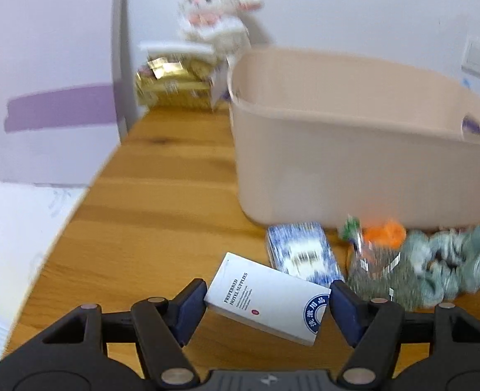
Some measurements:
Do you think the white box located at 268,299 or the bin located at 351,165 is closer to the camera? white box
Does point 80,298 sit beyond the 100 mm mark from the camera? yes
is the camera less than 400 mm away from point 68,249 yes
